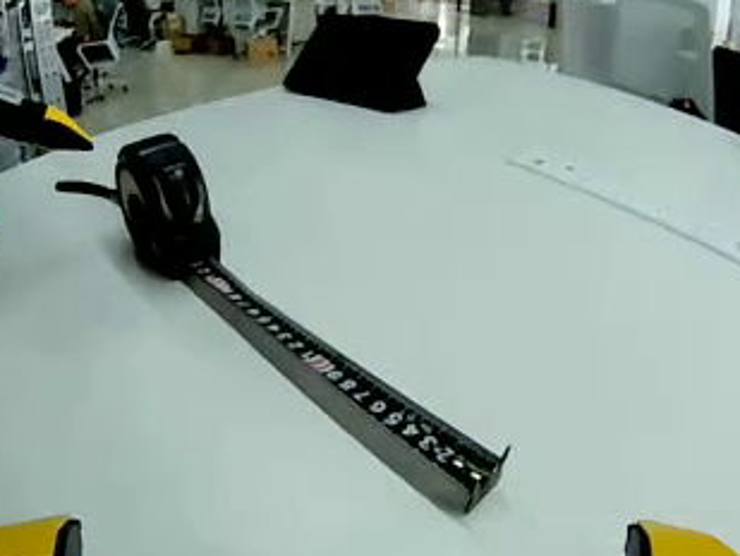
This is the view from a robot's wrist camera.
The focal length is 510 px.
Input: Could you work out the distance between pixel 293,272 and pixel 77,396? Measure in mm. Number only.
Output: 164
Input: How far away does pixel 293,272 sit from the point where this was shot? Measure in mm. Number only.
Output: 340
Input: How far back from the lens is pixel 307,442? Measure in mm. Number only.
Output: 220
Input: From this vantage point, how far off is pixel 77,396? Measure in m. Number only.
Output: 0.232
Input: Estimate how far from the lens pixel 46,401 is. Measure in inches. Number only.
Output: 9.0
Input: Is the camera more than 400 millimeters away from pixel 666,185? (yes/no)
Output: yes
